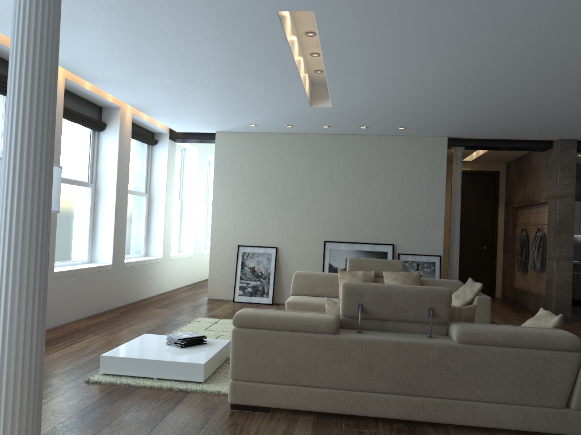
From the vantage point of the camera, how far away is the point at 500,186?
11149 mm

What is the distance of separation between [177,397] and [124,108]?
5.09 m

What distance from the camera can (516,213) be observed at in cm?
1058

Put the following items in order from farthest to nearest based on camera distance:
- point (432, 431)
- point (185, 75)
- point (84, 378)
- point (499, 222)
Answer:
point (499, 222), point (185, 75), point (84, 378), point (432, 431)

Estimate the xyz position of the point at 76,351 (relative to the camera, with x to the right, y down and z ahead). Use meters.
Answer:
(-2.13, 1.33, 5.00)

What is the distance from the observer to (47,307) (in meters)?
5.86

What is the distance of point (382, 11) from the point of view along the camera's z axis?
3801mm

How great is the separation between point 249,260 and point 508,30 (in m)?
5.80

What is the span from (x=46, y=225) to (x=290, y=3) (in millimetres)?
2659

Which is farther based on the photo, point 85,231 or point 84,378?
point 85,231

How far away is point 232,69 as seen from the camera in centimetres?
539

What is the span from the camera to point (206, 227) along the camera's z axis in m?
13.1

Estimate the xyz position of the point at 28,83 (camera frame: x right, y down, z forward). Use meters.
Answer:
(-0.93, -0.47, 1.78)

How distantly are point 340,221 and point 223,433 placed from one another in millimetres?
5776

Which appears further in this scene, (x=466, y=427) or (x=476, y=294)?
(x=476, y=294)

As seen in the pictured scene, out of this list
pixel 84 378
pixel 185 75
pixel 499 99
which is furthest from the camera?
pixel 499 99

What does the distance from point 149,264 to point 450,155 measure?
20.9 ft

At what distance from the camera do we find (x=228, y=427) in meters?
3.29

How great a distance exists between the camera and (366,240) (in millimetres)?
8605

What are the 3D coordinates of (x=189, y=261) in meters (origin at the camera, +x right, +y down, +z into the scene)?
(-2.19, 0.95, 10.86)

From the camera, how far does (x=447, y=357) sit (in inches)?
134

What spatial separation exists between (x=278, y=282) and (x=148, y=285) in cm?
227

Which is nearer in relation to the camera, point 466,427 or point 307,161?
point 466,427
